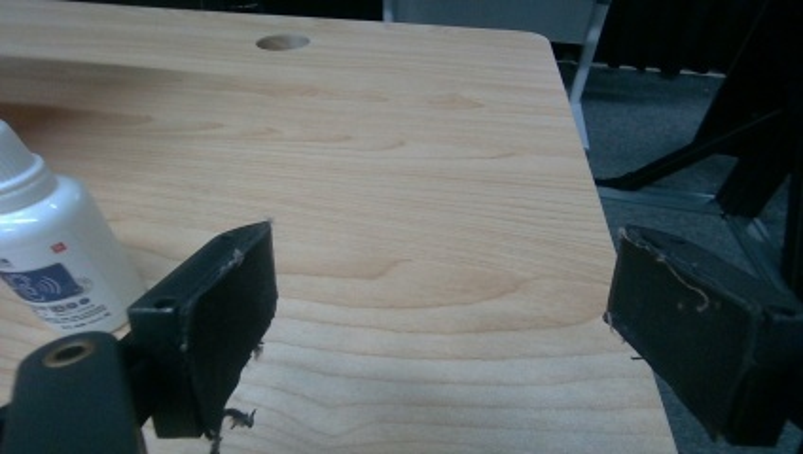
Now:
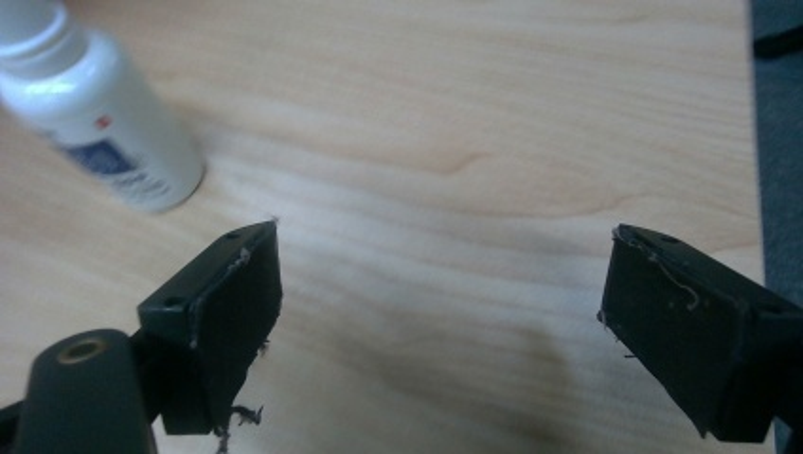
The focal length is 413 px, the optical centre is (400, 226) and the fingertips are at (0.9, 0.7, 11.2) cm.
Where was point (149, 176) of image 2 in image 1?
[90, 302]
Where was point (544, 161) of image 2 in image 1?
[454, 261]
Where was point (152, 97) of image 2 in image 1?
[107, 228]
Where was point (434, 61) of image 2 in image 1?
[355, 193]
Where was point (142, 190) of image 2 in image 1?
[81, 316]
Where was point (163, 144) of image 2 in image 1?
[110, 270]
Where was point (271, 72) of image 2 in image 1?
[213, 211]
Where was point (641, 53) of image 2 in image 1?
[515, 177]
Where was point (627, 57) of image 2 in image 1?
[506, 181]
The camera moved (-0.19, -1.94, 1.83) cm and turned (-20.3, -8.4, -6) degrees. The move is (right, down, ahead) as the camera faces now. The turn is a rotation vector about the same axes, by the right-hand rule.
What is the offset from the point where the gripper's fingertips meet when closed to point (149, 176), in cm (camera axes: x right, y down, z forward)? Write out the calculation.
Same point in image 1: (90, 302)
Lens distortion: small
Without the rotation = (90, 302) rotated by (20.3, 8.4, 6) degrees = (175, 126)
Shift in y = 126 − 176 = -50 px
Pixels from centre = 126 − 226 = -100 px
Depth = (focal length × move down − pixels from centre × move ahead) / shift = (413 × (-1.94) − (-100) × 1.83) / (-50) = (-801.22 − (-183)) / (-50) = -618.22 / (-50) = 12.4 cm
Right of the camera = (x − centre x) × depth / focal length = (149 − 400) × 12.4 / 413 = -7.5 cm
Down from the camera = (y − centre y) × depth / focal length = (176 − 226) × 12.4 / 413 = -1.5 cm
From the fingertips = (right, down, depth) − fingertips = (-7.5, -1.5, 12.4) − (0.9, 0.7, 11.2) = (-8.4, -2.2, 1.2) cm
Between the fingers? no
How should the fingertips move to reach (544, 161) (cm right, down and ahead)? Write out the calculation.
Same point in image 1: (454, 261)
Lens distortion: small
Without the rotation = (454, 261) rotated by (20.3, 8.4, 6) degrees = (524, 120)
Shift in y = 120 − 161 = -41 px
Pixels from centre = 120 − 226 = -106 px
Depth = (focal length × move down − pixels from centre × move ahead) / shift = (413 × (-1.94) − (-106) × 1.83) / (-41) = (-801.22 − (-193.98)) / (-41) = -607.24 / (-41) = 14.8 cm
Right of the camera = (x − centre x) × depth / focal length = (544 − 400) × 14.8 / 413 = 5.2 cm
Down from the camera = (y − centre y) × depth / focal length = (161 − 226) × 14.8 / 413 = -2.3 cm
From the fingertips = (right, down, depth) − fingertips = (5.2, -2.3, 14.8) − (0.9, 0.7, 11.2) = (4.3, -3.0, 3.6) cm
Between the fingers? no
